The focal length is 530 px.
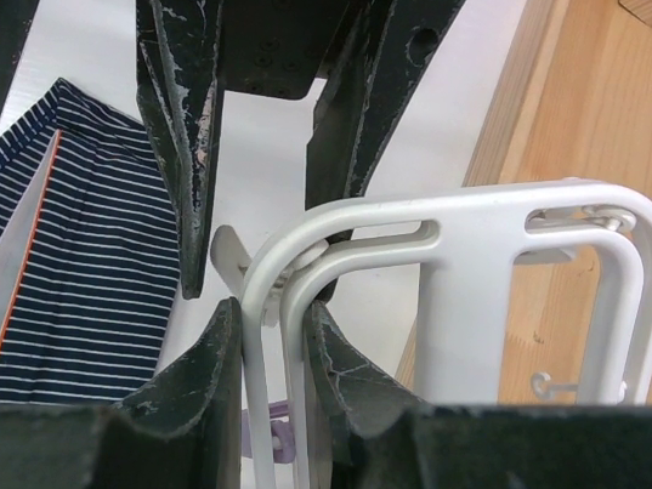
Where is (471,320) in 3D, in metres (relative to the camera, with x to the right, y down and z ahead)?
(0.042, 0.022, 0.156)

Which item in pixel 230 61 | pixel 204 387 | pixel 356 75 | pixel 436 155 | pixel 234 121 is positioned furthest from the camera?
pixel 436 155

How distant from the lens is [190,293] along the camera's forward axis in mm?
150

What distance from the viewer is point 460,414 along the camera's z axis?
3.5 centimetres

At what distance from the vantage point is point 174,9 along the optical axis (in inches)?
4.73

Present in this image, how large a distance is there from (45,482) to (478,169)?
0.439m

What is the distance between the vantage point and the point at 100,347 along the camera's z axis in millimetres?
302

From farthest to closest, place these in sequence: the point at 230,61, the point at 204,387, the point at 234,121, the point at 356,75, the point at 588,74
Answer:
the point at 588,74
the point at 234,121
the point at 230,61
the point at 356,75
the point at 204,387

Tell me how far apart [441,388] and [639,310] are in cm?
7.0

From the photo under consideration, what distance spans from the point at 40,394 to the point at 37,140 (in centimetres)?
16.7

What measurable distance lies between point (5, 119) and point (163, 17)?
0.915 ft

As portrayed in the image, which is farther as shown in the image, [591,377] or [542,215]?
[591,377]

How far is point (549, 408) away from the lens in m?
0.036

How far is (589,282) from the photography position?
46.6 centimetres

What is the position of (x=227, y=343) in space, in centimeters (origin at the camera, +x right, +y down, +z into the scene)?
(-2.0, 2.0, 10.5)

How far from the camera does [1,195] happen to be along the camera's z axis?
0.316 meters

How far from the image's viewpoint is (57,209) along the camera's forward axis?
30.3cm

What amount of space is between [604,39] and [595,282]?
27.1 cm

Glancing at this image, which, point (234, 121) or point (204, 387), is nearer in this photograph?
point (204, 387)

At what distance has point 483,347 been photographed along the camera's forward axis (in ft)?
0.523

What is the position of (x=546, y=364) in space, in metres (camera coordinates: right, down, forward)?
(0.173, 0.095, 0.427)

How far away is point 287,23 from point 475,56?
15.43 inches

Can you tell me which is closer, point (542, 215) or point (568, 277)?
point (542, 215)
